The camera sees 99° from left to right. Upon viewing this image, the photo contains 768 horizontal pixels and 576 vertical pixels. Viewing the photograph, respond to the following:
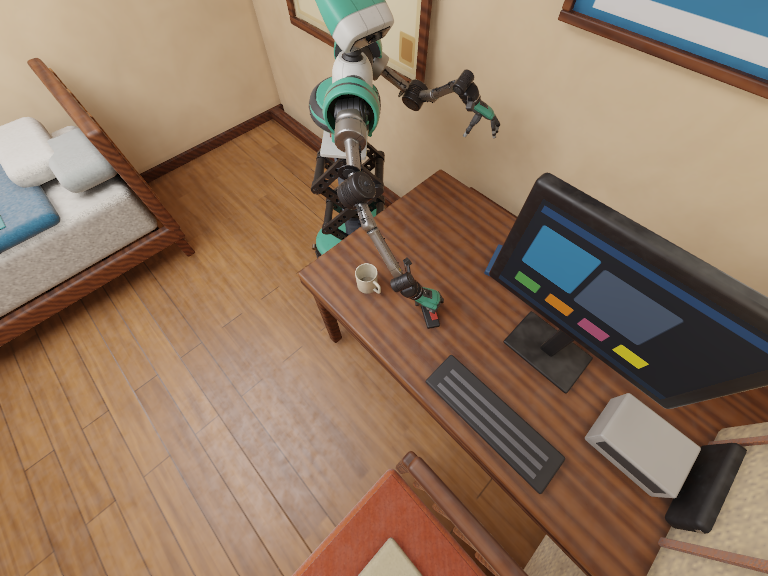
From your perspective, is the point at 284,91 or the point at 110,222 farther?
the point at 284,91

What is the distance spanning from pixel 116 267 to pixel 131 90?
1257 millimetres

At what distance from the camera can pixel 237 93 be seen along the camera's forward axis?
2.74 metres

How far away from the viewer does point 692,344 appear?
733mm

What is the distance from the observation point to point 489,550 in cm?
64.4

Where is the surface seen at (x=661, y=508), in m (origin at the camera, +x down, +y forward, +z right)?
(0.638, 0.959, 0.803)

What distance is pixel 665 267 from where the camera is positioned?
0.68m

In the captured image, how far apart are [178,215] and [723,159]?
3.01m

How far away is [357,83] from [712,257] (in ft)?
4.75

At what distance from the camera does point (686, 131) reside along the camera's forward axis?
1.08 meters

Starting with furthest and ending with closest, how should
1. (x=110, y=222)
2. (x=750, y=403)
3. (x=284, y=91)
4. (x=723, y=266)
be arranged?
1. (x=284, y=91)
2. (x=110, y=222)
3. (x=723, y=266)
4. (x=750, y=403)

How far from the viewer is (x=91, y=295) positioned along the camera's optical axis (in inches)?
85.08

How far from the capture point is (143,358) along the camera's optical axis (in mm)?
1950

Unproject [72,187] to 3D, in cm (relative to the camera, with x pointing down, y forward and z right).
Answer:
(-50.2, 165.5, -155.5)

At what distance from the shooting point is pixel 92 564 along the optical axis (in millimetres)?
1481

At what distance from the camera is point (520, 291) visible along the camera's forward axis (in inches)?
41.54

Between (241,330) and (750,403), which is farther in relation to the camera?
(241,330)

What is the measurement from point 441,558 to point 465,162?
1.80 metres

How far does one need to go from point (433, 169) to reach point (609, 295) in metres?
1.51

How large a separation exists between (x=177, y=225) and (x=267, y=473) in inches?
61.15

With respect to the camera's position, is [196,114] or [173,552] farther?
[196,114]

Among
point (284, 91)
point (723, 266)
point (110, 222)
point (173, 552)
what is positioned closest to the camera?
point (723, 266)

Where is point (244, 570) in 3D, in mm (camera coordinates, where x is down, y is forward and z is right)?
(1252, 1468, -618)
